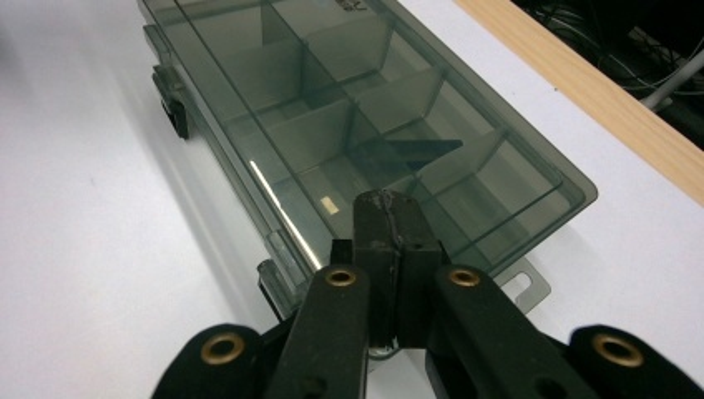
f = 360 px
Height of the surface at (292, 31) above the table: 4.1cm
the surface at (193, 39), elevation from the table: 4.4cm
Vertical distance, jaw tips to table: 6.5cm
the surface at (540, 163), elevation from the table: 3.9cm
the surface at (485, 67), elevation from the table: 0.0cm
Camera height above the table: 16.2cm
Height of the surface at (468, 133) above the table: 1.8cm
